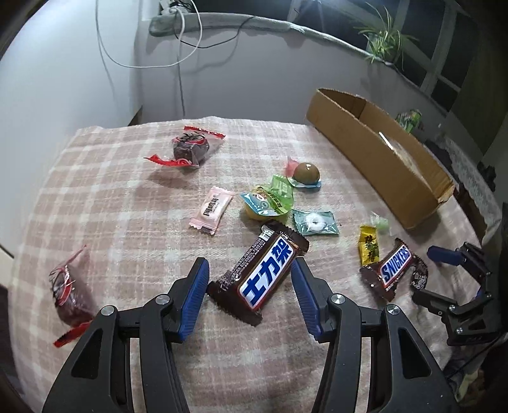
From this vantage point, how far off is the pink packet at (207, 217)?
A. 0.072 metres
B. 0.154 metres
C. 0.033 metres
B
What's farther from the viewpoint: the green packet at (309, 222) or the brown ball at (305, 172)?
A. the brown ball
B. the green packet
A
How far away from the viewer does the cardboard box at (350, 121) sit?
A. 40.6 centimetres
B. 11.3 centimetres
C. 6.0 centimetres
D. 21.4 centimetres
D
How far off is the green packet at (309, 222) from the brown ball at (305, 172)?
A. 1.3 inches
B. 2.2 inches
B
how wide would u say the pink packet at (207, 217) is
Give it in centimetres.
1.9 centimetres.
